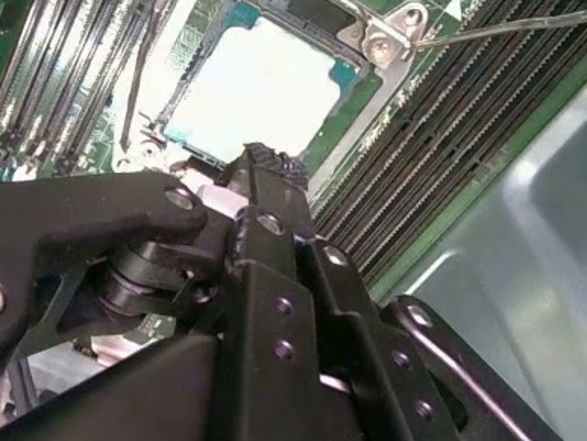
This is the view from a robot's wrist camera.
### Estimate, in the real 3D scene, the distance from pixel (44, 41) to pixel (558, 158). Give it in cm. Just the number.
17.5

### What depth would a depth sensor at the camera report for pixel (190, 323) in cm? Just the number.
11.3

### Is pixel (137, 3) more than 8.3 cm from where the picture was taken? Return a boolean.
True

